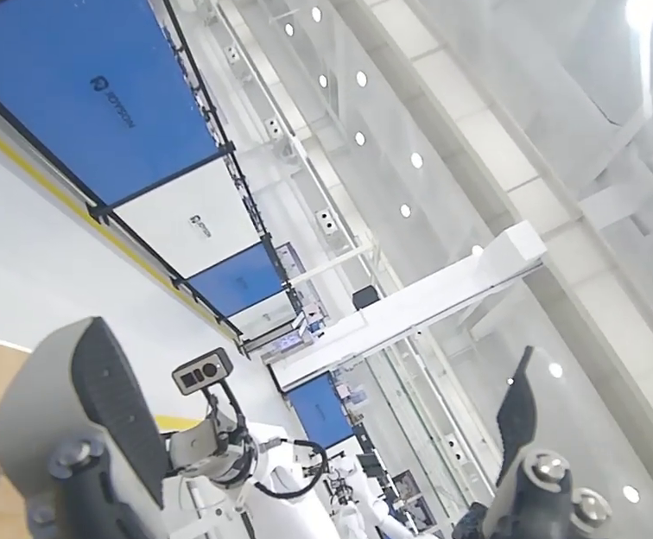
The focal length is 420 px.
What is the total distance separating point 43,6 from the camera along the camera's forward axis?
6.605ft

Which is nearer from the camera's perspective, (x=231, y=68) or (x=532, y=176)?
(x=532, y=176)

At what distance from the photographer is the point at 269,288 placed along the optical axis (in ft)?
19.380

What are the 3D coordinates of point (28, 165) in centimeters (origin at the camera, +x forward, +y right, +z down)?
(249.8, -180.3, -63.5)

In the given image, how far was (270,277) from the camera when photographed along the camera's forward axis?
5.645 meters

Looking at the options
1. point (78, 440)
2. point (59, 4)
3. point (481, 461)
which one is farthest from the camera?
point (481, 461)

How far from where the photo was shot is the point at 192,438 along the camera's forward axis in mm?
412

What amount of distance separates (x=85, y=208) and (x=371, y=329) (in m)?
4.686

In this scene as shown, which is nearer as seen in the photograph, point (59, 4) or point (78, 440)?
point (78, 440)

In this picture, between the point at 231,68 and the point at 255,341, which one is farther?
the point at 231,68

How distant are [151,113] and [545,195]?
203.02 inches

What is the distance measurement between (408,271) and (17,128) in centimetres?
724.5

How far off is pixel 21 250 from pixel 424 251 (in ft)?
24.907

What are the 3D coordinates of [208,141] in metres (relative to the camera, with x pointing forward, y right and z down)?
(3.194, -0.877, -0.949)

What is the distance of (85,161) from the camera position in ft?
9.271

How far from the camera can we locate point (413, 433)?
26.652ft

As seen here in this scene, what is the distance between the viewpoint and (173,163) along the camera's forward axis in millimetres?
3212

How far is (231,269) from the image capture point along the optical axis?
194.63 inches

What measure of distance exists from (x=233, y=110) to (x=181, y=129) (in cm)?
636.9

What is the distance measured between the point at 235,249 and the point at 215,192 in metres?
1.008

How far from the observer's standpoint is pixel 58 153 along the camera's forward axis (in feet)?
8.756

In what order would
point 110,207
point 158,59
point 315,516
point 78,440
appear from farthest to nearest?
point 110,207 > point 158,59 > point 315,516 > point 78,440

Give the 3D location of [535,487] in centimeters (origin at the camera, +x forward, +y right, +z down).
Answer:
(6.7, 3.6, 3.8)
